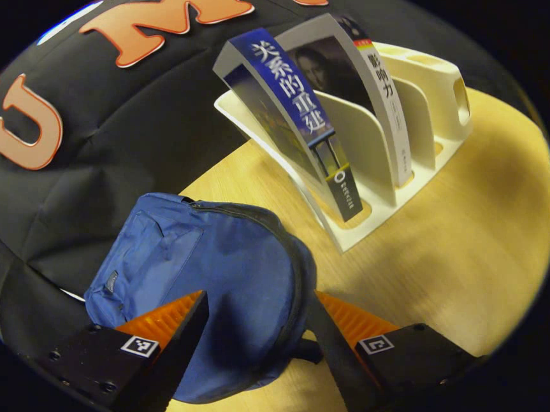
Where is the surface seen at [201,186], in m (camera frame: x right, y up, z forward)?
(-0.201, 0.063, 0.529)

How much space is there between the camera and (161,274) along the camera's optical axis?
237 mm

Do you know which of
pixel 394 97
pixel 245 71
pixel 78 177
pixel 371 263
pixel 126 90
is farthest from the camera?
pixel 78 177

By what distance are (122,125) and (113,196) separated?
0.251 meters

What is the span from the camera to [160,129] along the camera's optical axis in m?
0.411

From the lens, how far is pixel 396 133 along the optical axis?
178mm

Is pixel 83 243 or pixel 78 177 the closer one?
pixel 78 177

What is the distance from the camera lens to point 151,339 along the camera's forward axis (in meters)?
0.066

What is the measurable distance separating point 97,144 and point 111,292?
39.5 cm

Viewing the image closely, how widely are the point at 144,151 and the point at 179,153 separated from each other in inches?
3.75

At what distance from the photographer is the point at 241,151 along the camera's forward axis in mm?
535

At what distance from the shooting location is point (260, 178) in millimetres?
416

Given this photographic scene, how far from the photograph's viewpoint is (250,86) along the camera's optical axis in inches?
6.17

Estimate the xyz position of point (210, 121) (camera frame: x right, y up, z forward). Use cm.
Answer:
(-16.0, 24.9, 46.6)

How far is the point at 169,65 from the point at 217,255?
0.463 m

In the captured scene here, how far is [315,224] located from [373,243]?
8.9 centimetres

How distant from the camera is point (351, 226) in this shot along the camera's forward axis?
9.48 inches

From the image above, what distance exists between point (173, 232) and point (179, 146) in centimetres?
30.6

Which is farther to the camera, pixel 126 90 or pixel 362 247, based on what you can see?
pixel 126 90

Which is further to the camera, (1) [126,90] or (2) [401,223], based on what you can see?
(1) [126,90]

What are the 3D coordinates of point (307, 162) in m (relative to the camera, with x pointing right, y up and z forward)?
(0.035, 0.052, 0.209)

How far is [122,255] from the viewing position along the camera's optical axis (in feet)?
0.952

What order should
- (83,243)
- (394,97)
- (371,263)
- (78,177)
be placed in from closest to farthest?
1. (394,97)
2. (371,263)
3. (78,177)
4. (83,243)
